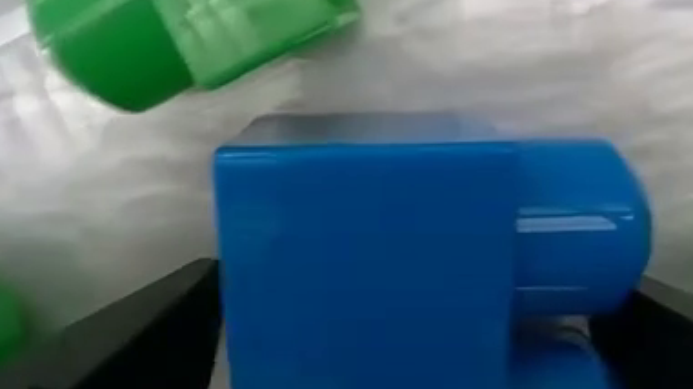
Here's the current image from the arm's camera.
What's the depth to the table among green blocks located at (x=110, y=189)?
The table among green blocks located at (x=110, y=189) appears at a camera distance of 10.8cm.
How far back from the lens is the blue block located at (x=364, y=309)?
Along the camera's viewing axis, the blue block located at (x=364, y=309) is 7.6cm out.
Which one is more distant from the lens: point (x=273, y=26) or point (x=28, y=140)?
Comparing point (x=28, y=140) and point (x=273, y=26), the more distant object is point (x=28, y=140).
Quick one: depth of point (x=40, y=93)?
The estimated depth of point (x=40, y=93) from the camera is 10.3cm.
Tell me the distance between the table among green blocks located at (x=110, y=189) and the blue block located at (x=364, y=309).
The real-world distance between the table among green blocks located at (x=110, y=189) and the blue block located at (x=364, y=309) is approximately 5.8cm.
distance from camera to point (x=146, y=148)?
In this image, the depth of point (x=146, y=148) is roughly 10.6cm.
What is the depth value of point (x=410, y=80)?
The distance from the camera to point (x=410, y=80) is 10.2cm.
